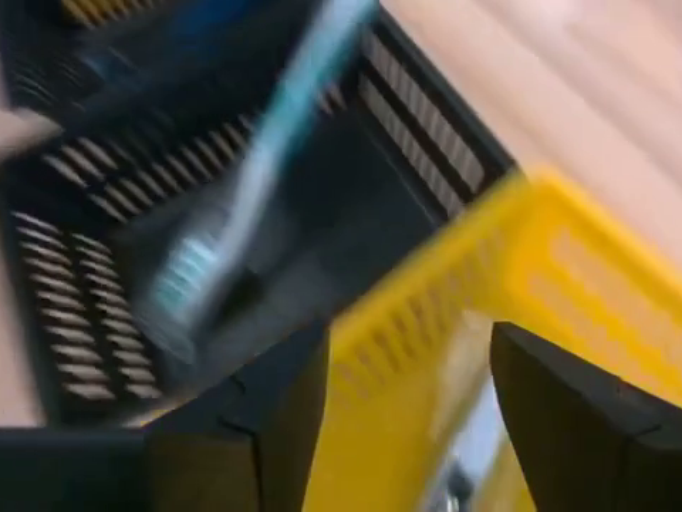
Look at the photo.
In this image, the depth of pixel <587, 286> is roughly 132 millimeters.
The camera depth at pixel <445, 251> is 126 millimeters.
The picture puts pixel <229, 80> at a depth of 179 millimeters.
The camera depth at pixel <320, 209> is 202 millimeters.
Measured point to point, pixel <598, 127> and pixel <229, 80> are 160 millimeters apart.
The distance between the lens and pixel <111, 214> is 201 millimeters.
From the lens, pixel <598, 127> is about 199 millimeters away.
